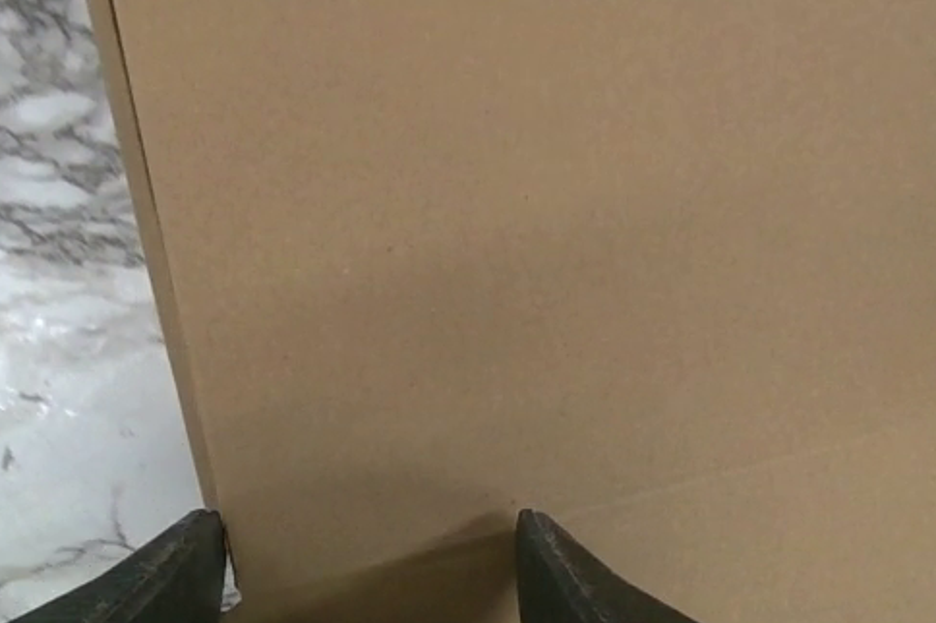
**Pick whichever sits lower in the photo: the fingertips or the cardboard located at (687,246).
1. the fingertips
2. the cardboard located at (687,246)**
1

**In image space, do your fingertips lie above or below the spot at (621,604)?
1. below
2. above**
2

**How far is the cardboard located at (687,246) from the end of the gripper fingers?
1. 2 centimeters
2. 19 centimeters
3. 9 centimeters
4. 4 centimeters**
3

